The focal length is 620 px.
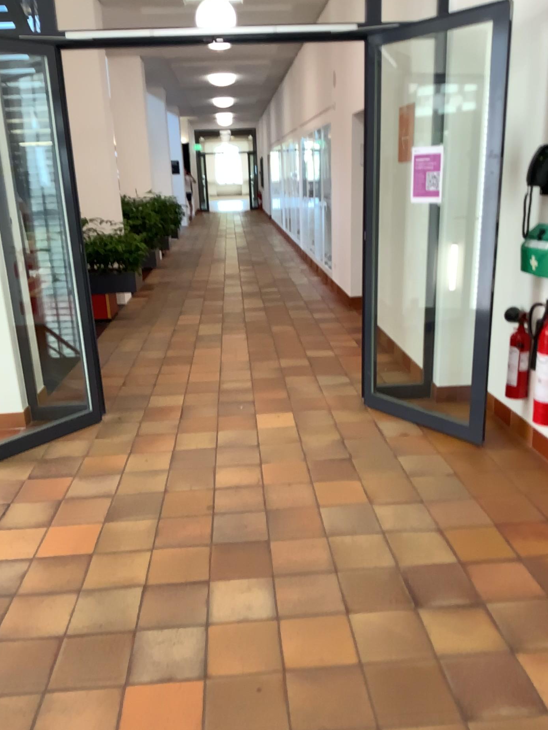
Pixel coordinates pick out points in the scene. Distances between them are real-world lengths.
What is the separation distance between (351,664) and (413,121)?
347cm

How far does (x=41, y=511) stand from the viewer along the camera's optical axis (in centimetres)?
309

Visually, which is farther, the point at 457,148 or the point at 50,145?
the point at 457,148

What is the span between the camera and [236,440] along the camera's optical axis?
3.83m

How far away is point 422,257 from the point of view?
4.39m

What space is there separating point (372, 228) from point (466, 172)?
67cm

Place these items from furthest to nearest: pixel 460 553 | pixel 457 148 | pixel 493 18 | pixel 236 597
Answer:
1. pixel 457 148
2. pixel 493 18
3. pixel 460 553
4. pixel 236 597

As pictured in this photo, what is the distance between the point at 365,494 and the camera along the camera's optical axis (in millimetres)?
3157

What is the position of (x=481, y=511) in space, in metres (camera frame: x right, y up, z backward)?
(0.98, -0.69, -2.96)

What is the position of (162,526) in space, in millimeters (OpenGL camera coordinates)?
(-522, -755, -2917)

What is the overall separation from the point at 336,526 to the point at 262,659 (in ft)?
2.86

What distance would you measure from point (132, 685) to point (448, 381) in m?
2.99

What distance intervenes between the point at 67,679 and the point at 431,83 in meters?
3.83

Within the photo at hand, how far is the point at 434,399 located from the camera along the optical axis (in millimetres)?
4312

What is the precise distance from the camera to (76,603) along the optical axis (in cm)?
241

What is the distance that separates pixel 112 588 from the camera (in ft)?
8.17

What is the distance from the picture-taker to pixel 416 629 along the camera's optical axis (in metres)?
2.21

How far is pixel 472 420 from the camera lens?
3.67 m

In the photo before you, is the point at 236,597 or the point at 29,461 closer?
the point at 236,597

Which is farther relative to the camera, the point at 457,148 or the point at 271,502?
the point at 457,148

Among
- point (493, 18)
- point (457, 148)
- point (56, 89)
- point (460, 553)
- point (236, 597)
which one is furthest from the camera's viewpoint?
point (457, 148)

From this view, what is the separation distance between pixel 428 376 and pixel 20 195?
303cm

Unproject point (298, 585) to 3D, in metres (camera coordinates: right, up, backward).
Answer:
(0.10, -0.88, -2.48)
